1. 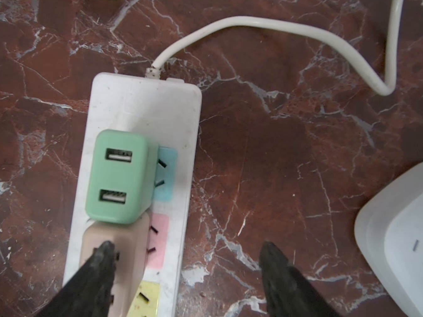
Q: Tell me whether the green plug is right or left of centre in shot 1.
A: Left.
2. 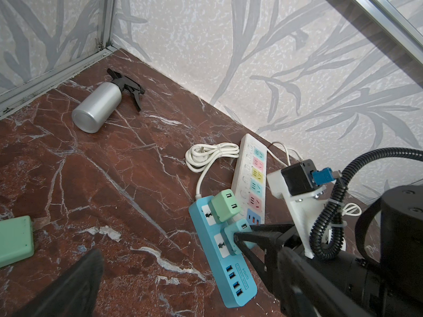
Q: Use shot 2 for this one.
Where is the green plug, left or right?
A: Left.
